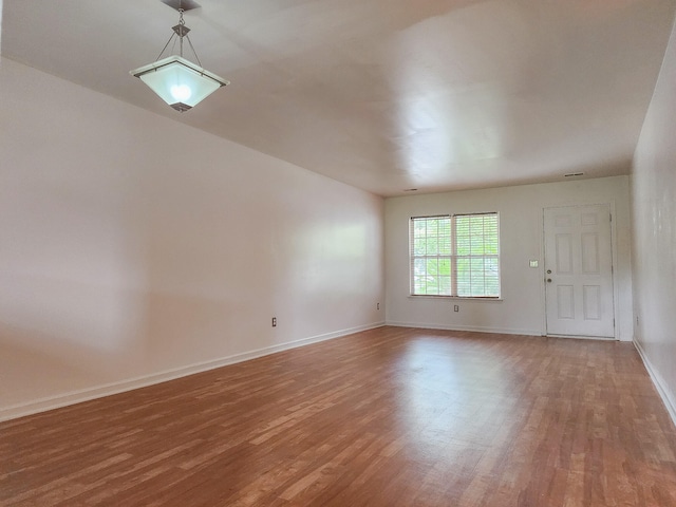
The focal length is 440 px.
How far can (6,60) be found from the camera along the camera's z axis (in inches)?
121

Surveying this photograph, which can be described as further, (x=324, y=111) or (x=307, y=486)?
(x=324, y=111)

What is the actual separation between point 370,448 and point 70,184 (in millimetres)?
2944

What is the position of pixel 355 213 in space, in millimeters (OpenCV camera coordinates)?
(294, -669, 7422)

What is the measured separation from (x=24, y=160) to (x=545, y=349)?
597 centimetres

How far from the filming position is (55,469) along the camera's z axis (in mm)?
2260

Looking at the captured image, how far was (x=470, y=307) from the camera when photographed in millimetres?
7566

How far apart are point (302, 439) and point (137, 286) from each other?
2135mm

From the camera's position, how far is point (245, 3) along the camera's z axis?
2.41m

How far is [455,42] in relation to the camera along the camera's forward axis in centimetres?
280

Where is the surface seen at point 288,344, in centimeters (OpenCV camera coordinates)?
(-64, 118, 569)

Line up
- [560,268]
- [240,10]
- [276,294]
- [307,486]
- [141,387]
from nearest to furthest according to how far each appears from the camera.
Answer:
[307,486] < [240,10] < [141,387] < [276,294] < [560,268]

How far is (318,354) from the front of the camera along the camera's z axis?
211 inches

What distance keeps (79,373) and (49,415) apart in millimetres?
388

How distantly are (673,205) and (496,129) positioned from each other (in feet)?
6.51

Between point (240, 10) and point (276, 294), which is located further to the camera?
point (276, 294)

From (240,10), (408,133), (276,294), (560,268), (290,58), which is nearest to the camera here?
(240,10)

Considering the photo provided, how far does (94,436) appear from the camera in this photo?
2693mm

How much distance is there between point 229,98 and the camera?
3688 mm

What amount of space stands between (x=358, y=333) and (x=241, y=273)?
9.44 ft

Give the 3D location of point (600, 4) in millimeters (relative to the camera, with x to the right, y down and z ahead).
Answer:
(1434, -1359, 2400)

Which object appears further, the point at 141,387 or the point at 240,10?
the point at 141,387

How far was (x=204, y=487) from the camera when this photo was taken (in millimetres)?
2068
